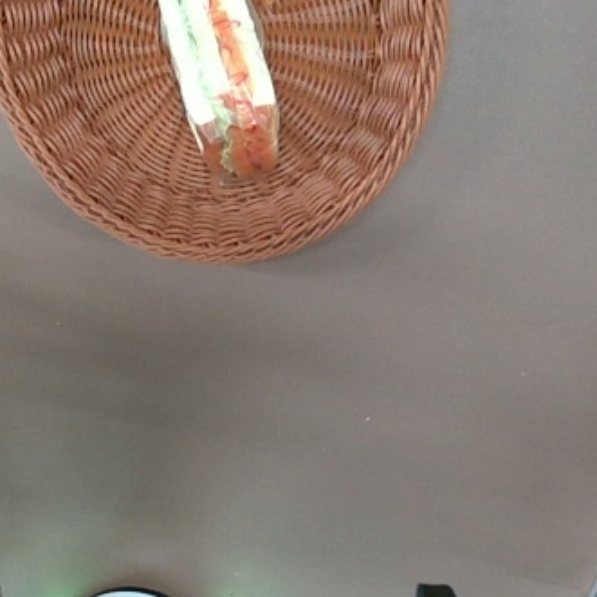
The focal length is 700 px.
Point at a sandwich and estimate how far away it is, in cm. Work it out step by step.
Location: (217, 64)
Edges: (176, 67), (260, 45)
Apparent span = √((260 - 176)² + (67 - 45)²) = 87 px
Physical span ≈ 4.9 cm
Depth = focal length × physical span / apparent span = 700 × 4.9 / 87 = 39.4 cm
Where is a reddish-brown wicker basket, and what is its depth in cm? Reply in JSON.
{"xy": [45, 107], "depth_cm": 47.9}
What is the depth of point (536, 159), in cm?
50.3
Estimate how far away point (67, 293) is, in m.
0.575
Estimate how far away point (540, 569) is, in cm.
66.1
